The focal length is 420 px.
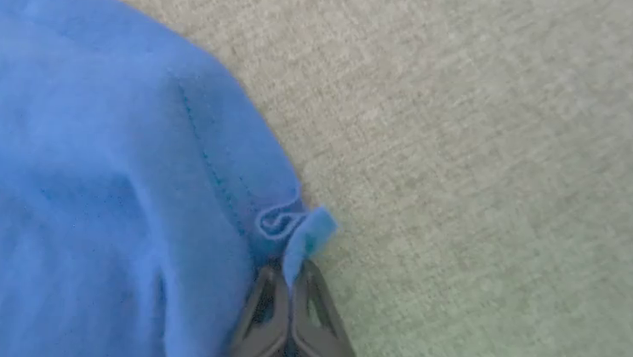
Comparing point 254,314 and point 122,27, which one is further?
point 122,27

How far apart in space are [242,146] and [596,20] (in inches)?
3.56

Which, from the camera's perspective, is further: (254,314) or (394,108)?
(394,108)

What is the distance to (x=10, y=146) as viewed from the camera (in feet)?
0.311

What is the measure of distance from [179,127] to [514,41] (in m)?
0.082

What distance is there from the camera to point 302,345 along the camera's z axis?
2.83 inches

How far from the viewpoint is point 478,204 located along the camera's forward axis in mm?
100

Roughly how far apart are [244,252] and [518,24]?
0.282 feet

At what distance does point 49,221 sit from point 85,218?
0.011 m

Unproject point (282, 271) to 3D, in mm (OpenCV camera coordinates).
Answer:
(-8, 21, 92)

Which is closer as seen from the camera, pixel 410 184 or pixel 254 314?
pixel 254 314

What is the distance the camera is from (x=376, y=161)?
103mm

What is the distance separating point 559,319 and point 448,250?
0.029 meters

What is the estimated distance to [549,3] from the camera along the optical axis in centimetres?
10.8

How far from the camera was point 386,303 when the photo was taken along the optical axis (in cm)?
9.7

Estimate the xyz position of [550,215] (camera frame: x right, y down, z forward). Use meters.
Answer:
(0.053, 0.008, 0.098)

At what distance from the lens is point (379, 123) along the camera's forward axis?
0.105 m

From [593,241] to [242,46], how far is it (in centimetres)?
9.7

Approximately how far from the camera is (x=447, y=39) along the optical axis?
0.355ft

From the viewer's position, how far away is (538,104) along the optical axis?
4.05 inches

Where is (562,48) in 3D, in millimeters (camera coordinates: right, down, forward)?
(59, -31, 105)
